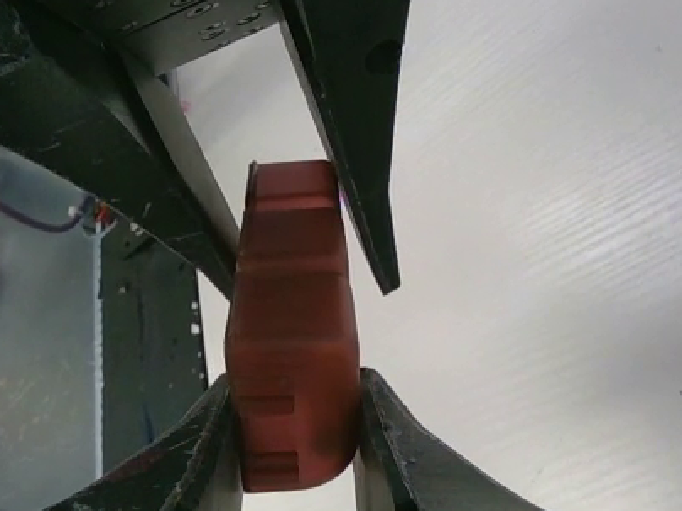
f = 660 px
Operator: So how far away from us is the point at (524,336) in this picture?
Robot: about 0.294 meters
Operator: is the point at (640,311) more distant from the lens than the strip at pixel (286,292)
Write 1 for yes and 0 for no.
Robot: 1
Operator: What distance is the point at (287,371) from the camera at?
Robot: about 0.112 meters
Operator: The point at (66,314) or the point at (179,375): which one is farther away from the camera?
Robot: the point at (66,314)
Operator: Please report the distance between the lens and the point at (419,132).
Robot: about 0.375 meters
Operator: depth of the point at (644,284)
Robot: about 0.267 meters
